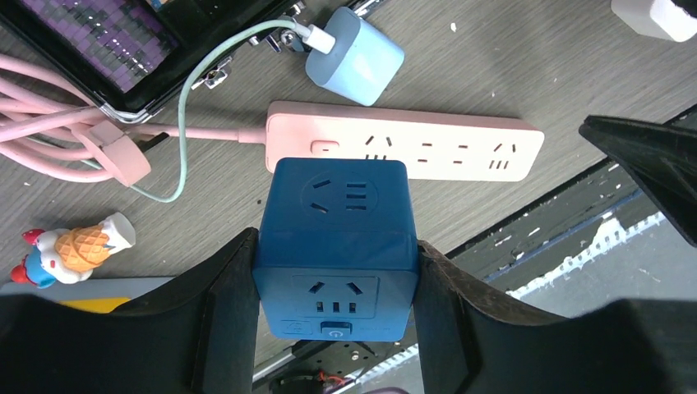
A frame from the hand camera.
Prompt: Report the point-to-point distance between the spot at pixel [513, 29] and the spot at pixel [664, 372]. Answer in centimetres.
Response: The distance of the spot at pixel [513, 29] from the spot at pixel [664, 372] is about 25.7 centimetres.

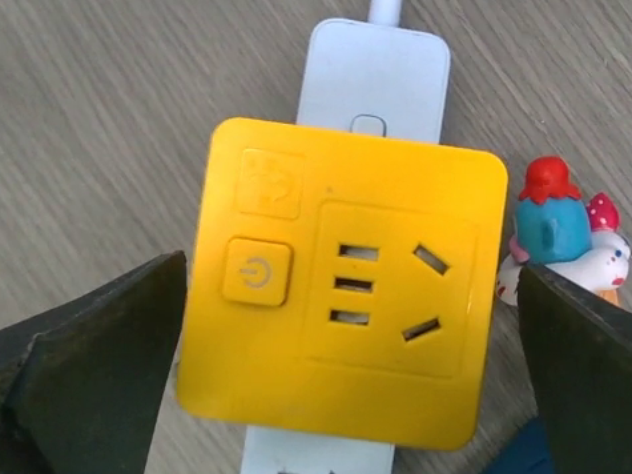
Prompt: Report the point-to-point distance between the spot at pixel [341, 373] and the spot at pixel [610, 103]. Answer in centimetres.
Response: The distance of the spot at pixel [341, 373] from the spot at pixel [610, 103] is about 15.0 centimetres.

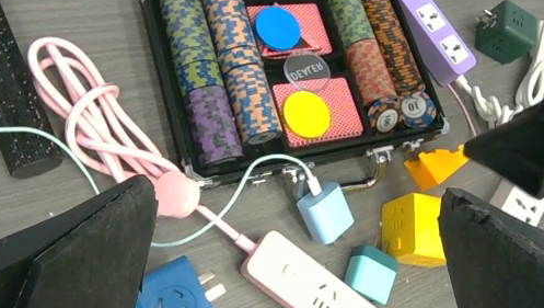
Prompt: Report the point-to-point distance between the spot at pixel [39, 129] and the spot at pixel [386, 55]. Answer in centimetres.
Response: The distance of the spot at pixel [39, 129] from the spot at pixel [386, 55] is about 35.3 centimetres.

